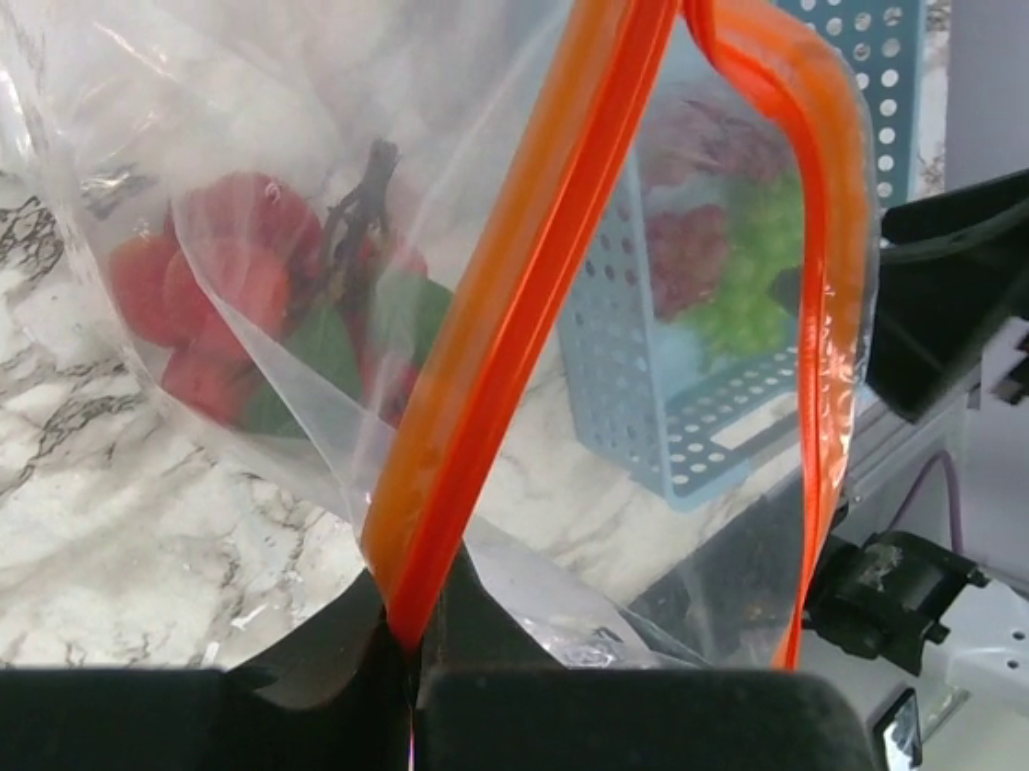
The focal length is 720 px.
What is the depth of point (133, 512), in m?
0.319
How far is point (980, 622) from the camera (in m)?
0.449
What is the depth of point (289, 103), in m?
0.301
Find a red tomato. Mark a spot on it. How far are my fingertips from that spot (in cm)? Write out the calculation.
Where the fingertips would meet: pixel (422, 541), depth ~ 14.9 cm
Red tomato: pixel (138, 262), depth ~ 28.8 cm
Forward = object depth - fingertip depth = 28.8 - 14.9 = 13.9 cm
Right of the fingertips ~ -12.1 cm
Down from the fingertips ~ -9.4 cm
Total distance = sqrt(forward**2 + right**2 + down**2) = sqrt(13.9**2 + (-12.1)**2 + (-9.4)**2) = 20.7 cm
